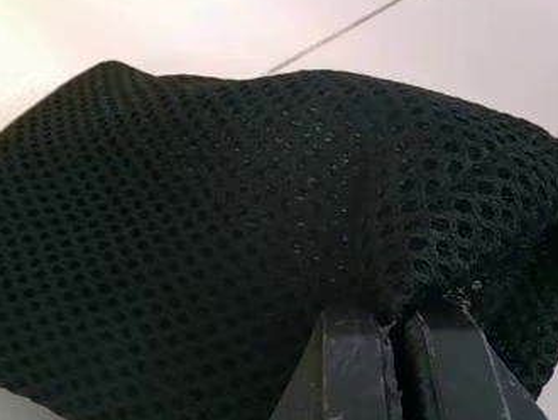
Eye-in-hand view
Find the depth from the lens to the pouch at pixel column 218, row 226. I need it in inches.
From the look of it, the pouch at pixel column 218, row 226 is 5 inches from the camera.
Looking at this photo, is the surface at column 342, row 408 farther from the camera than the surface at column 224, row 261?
nope
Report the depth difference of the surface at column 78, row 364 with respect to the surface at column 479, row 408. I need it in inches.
Relative to the surface at column 479, row 408, the surface at column 78, row 364 is further back by 2 inches.
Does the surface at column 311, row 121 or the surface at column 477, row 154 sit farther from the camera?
Of the surface at column 311, row 121 and the surface at column 477, row 154, the one sitting further away is the surface at column 311, row 121.
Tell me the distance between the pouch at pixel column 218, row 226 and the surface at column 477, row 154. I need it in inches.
As the crow flies, the pouch at pixel column 218, row 226 to the surface at column 477, row 154 is 2 inches.
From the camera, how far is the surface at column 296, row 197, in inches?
The surface at column 296, row 197 has a depth from the camera of 5 inches.
